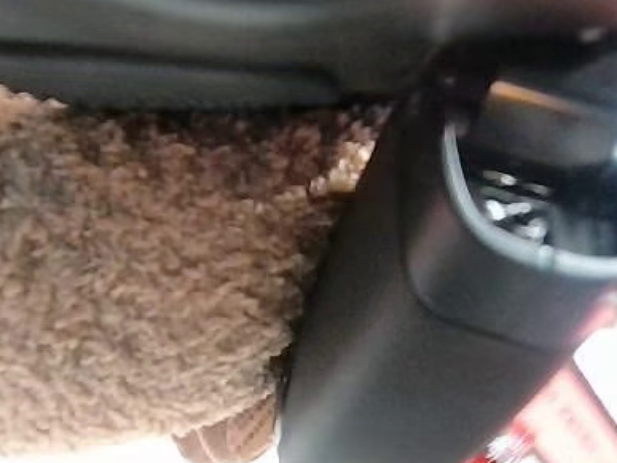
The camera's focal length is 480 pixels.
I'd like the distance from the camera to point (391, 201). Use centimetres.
The distance between the lens and point (391, 201) is 6.1 centimetres.
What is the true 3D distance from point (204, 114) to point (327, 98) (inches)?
The vector from point (204, 114) to point (327, 98) has a length of 0.7 inches.
